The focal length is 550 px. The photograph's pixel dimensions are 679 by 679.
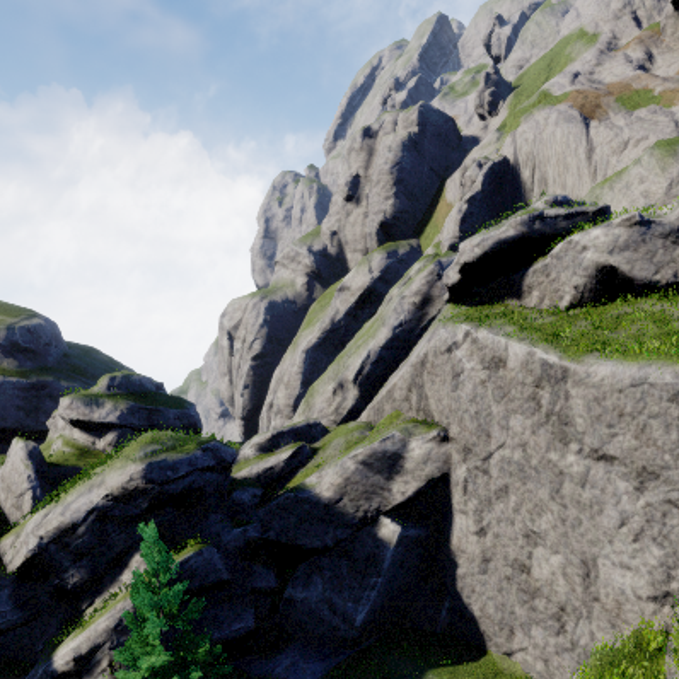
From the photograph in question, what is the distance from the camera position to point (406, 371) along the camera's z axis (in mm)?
33970

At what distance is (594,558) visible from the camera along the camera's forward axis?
2110 centimetres

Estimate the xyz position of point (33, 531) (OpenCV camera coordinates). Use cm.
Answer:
(-1497, 952, 2748)

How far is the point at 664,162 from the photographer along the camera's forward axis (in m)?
38.5

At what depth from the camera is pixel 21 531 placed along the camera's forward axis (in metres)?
29.2

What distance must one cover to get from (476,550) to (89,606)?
2055 cm

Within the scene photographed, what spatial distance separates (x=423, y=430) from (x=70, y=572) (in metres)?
19.7

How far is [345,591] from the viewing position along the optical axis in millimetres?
30547

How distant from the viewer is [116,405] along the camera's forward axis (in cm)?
3689

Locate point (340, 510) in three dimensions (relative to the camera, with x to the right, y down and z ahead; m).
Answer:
(0.15, 9.95, 31.08)

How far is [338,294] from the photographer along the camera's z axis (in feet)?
210

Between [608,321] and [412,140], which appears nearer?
[608,321]

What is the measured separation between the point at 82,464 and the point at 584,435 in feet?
96.3

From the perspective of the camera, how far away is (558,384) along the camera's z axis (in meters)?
22.8

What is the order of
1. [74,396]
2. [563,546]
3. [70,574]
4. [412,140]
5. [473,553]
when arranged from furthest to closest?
[412,140], [74,396], [473,553], [70,574], [563,546]

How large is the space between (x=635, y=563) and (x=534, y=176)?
4200 cm

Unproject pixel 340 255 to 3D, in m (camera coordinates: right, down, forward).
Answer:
(0.43, -11.25, 74.66)

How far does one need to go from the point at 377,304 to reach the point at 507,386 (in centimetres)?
3900

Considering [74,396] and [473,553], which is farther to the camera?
[74,396]

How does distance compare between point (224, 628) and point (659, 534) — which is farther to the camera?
point (224, 628)

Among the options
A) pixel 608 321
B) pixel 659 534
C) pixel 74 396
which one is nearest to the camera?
pixel 659 534

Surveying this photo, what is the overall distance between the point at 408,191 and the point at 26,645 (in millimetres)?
60623

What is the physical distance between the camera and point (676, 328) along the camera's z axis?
2275 centimetres
